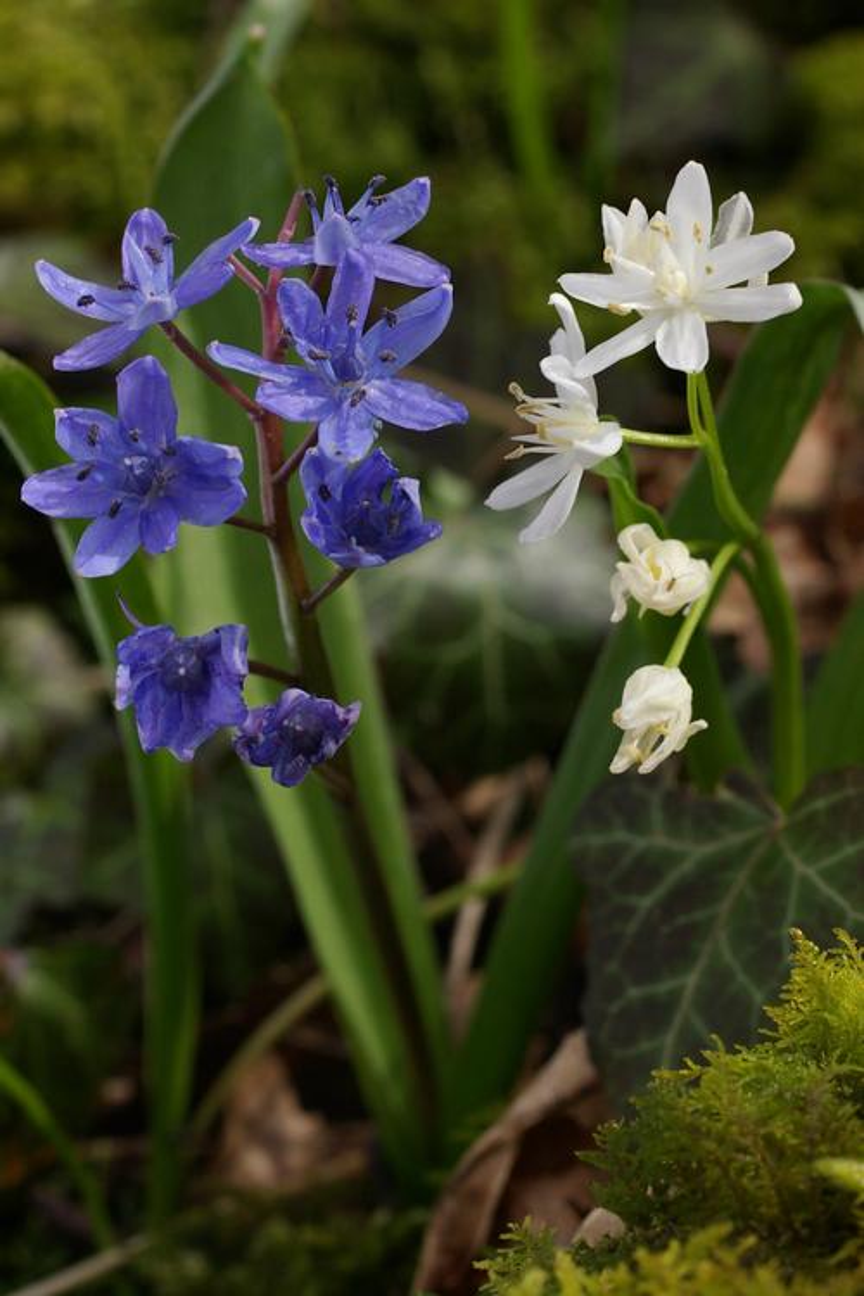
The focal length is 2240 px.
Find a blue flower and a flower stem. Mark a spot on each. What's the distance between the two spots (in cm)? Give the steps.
Blue flower: pixel (349, 363), depth ≈ 20.6 cm
Flower stem: pixel (764, 598), depth ≈ 25.1 cm
Difference across the image ≈ 4.9 cm
Depth difference = 25.1 − 20.6 = 4.5 cm
Total distance = √(difference across the image² + depth difference²) = √(4.9² + 4.5²) = 6.7 cm
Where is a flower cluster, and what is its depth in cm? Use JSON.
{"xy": [209, 472], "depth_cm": 20.4}
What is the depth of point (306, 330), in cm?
20.7
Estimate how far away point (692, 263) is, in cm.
21.6
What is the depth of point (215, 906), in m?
0.347
